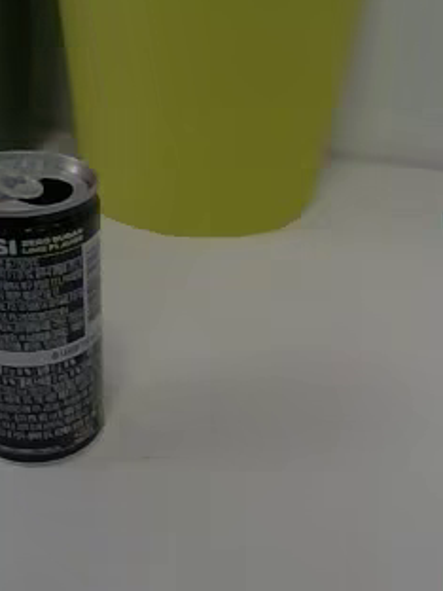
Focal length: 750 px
Operator: Where along the depth axis is the point at (165, 555), counting from the camera? No need to be exact. Reply in plain English.
Robot: The estimated depth of the point at (165, 555) from the camera is 9 inches.
Operator: Estimate depth: the point at (82, 179). No need to be exact. Reply in plain English.
Robot: The point at (82, 179) has a depth from the camera of 10 inches.
Operator: what depth is the point at (360, 332) at
No need to be exact. Reply in plain English.
Robot: The point at (360, 332) lies at roughly 15 inches from the camera.
Operator: Give me the depth of the point at (165, 180). No need to be exact. Reply in plain English.
Robot: The depth of the point at (165, 180) is 17 inches.
Operator: Which is at a greater distance from the camera, the point at (419, 404) or the point at (425, 175)? Reply in plain English.
Robot: As for the point at (419, 404) and the point at (425, 175), the farther away is the point at (425, 175).
Operator: Now find how far the point at (165, 555) is from the point at (82, 179). No need to be exact. Reply in plain English.
Robot: The vector from the point at (82, 179) to the point at (165, 555) has a length of 5 inches.
Operator: What's the camera depth reading for the point at (334, 167)? No need to be exact. Reply in plain English.
Robot: Looking through the camera, the point at (334, 167) is about 23 inches away.
